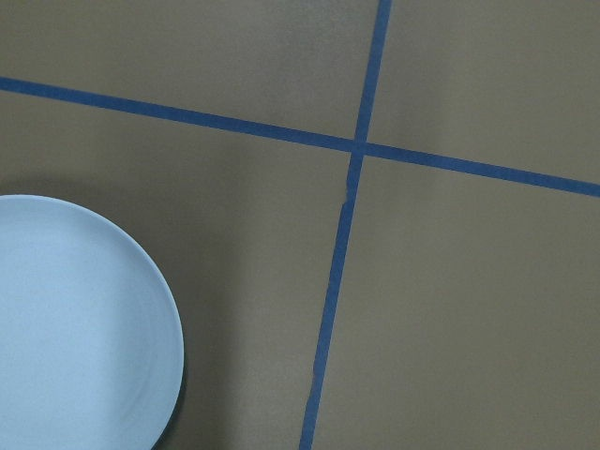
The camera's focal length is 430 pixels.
Find the distance between pixel (502, 34) and pixel (258, 396).
A) 63.4 cm
B) 35.0 cm
B) 35.0 cm
does the camera sit more than 20 cm from pixel (375, 225)
A) No
B) Yes
B) Yes
How far does pixel (220, 247) lie from the point of view of this shot?
A) 16.5 cm
B) 34.2 cm
C) 8.0 cm
D) 3.9 cm
B) 34.2 cm
Find the depth of pixel (502, 34).
A) 34.7 cm
B) 16.4 cm
C) 23.9 cm
A) 34.7 cm
If I'm looking through this camera, how far away is pixel (286, 149)?
A) 69.5 cm
B) 8.3 cm
C) 34.2 cm
D) 16.9 cm
C) 34.2 cm
I'm wondering how far pixel (375, 225) is from pixel (364, 94).
A) 2.5 cm
B) 10.5 cm
C) 21.3 cm
D) 5.1 cm
B) 10.5 cm
